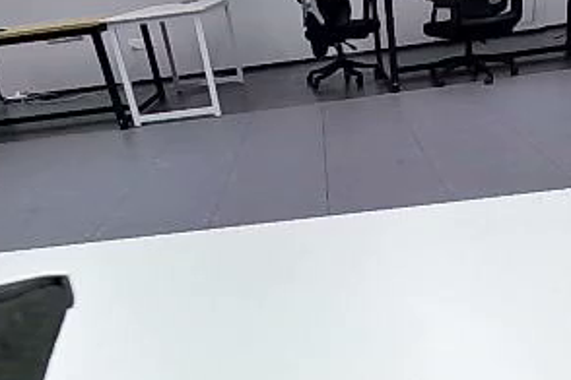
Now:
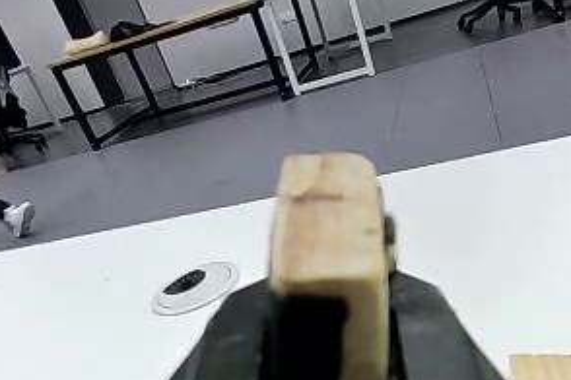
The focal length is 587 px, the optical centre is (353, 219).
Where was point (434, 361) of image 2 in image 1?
on the gripper
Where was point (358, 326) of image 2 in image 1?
out of view
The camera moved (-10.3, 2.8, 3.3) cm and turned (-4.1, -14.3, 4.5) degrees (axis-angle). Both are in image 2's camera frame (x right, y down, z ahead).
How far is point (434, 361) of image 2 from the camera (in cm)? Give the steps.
Same point in image 1: it moves with the camera, so can't triangulate
Depth ≈ 6.8 cm
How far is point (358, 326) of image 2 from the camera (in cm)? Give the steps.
Same point in image 1: out of view, so can't triangulate
Depth ≈ 6.7 cm
